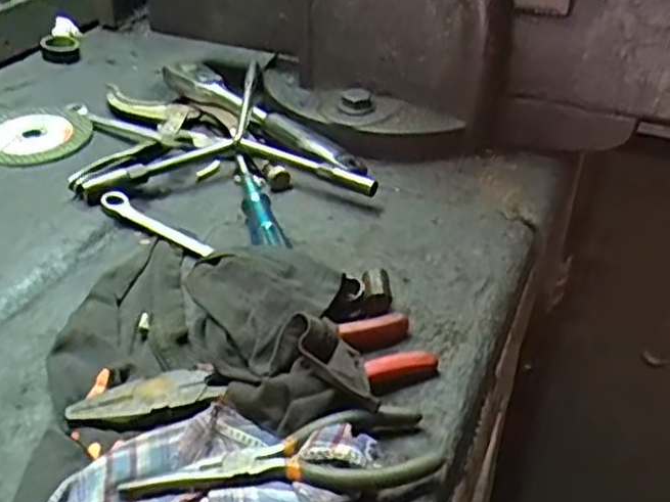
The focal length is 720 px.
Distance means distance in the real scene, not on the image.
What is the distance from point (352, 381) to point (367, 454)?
0.148 feet

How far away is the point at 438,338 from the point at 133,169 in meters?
0.282

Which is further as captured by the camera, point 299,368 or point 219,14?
point 219,14

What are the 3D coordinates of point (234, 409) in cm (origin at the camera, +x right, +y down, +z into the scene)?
(-5.3, 8.4, 38.0)

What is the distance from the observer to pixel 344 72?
671 millimetres

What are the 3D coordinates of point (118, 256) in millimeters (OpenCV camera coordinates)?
(-155, 4, 514)

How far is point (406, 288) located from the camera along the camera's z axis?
0.488 metres

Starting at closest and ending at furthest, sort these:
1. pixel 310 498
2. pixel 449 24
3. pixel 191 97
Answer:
pixel 310 498 → pixel 449 24 → pixel 191 97

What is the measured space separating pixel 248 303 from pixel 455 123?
0.295 meters

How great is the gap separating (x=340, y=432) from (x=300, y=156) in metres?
0.286

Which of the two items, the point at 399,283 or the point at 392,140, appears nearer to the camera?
the point at 399,283

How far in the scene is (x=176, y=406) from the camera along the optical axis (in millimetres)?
378

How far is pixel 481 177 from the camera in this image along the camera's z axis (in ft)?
2.021

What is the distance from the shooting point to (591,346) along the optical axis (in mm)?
1715

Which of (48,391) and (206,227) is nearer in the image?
(48,391)

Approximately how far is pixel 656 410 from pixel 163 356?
4.993ft

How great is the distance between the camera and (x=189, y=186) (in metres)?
0.607

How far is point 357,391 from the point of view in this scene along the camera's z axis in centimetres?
38.7

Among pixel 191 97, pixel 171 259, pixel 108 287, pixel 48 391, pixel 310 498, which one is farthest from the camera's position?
pixel 191 97

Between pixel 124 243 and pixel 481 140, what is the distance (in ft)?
1.055

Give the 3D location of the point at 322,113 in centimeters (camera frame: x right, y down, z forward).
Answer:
(-1.1, -12.1, 64.5)

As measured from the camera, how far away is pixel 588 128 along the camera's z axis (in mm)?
619

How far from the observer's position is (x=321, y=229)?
21.66 inches
